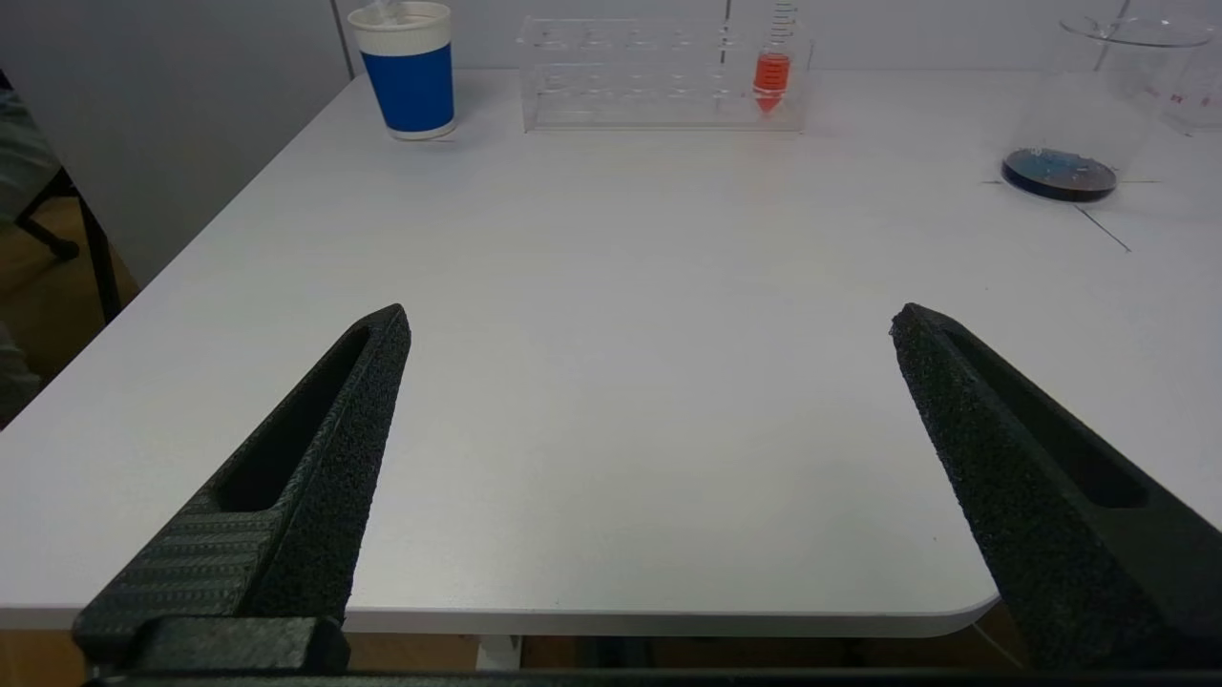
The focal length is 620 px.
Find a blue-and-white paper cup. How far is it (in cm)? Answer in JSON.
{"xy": [405, 44], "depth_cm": 46.9}
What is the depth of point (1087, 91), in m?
0.385
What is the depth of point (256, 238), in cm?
40.3
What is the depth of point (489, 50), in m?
0.667
